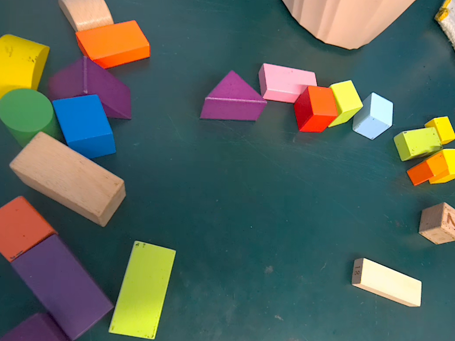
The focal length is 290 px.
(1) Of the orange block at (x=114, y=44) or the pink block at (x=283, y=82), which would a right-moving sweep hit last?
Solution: the pink block
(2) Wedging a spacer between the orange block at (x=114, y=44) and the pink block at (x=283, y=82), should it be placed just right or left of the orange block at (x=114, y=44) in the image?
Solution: right
